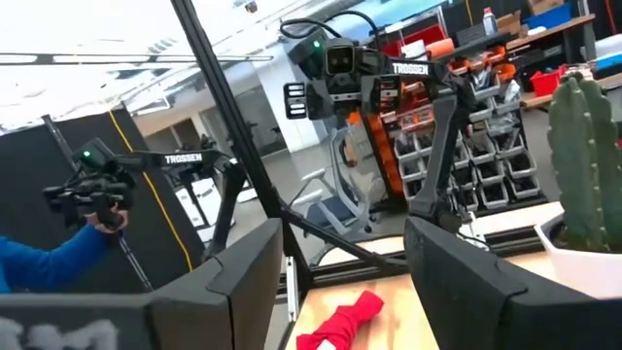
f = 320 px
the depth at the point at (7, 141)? 1.77 m.
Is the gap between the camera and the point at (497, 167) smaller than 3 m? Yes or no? Yes.
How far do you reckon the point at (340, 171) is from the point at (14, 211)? 2.13 m.
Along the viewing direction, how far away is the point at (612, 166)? 0.39 m.
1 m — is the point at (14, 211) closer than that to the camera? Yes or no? No.
